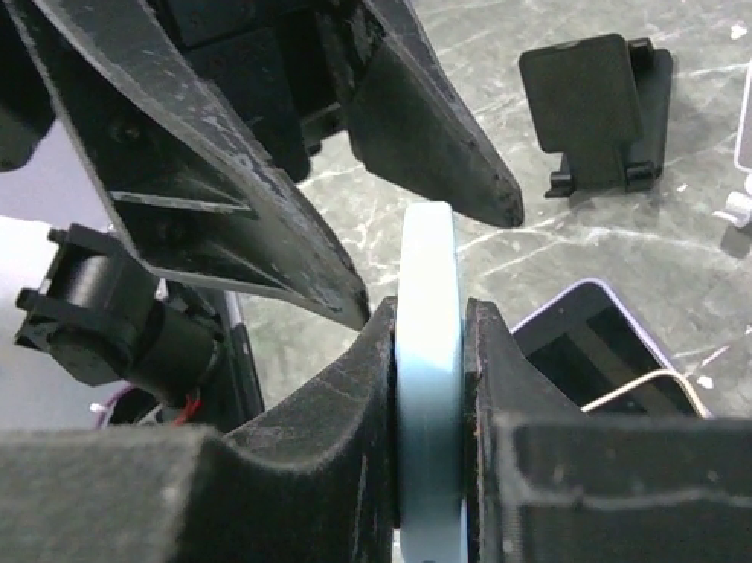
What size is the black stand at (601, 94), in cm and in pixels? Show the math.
True size ≈ 9.6 cm
Opposite edges: (591, 38), (619, 185)
Size in the image = √((619 - 591)² + (185 - 38)²) = 150 px
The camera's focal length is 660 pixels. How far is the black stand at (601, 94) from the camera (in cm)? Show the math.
Distance from the camera = focal length × true size / size in the image = 660 × 9.6 / 150 = 42.2 cm
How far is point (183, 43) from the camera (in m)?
0.17
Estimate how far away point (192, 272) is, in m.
0.17
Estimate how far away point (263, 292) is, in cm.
16.7
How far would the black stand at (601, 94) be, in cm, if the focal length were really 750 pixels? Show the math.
Distance from the camera = focal length × true size / size in the image = 750 × 9.6 / 150 = 48.0 cm
